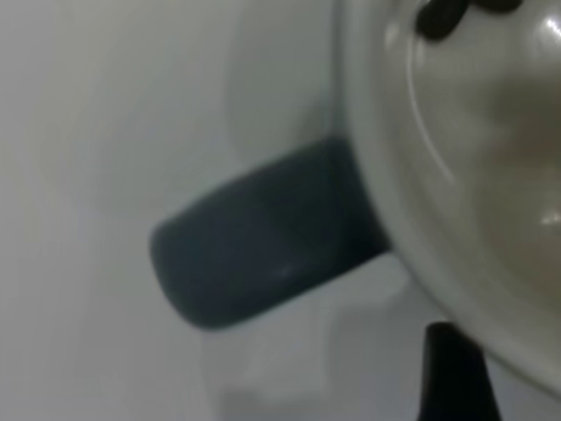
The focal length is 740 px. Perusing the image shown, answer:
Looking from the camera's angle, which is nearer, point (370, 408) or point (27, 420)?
point (370, 408)

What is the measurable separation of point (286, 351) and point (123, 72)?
0.258 feet

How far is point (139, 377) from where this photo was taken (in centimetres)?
19.2

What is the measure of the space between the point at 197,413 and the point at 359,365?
0.043 meters

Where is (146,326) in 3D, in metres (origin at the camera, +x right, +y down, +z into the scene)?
(-0.033, 0.029, 0.190)

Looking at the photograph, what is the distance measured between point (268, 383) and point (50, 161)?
7.8 centimetres

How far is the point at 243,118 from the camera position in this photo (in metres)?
0.177

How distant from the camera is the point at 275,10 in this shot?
17.2 centimetres

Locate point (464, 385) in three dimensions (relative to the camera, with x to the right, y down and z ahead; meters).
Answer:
(0.025, 0.024, 0.102)

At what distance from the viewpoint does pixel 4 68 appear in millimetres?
192

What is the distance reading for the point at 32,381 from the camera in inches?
7.81

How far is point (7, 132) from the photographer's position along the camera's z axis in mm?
194

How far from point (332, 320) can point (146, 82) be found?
0.073 metres

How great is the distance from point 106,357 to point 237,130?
2.71 inches

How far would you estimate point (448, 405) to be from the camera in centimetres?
9.7

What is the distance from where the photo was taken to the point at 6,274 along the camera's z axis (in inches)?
7.86

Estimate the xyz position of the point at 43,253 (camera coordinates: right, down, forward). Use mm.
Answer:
(-60, 11, 196)

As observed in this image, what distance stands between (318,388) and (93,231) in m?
0.069

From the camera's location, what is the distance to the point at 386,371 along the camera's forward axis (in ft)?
0.584
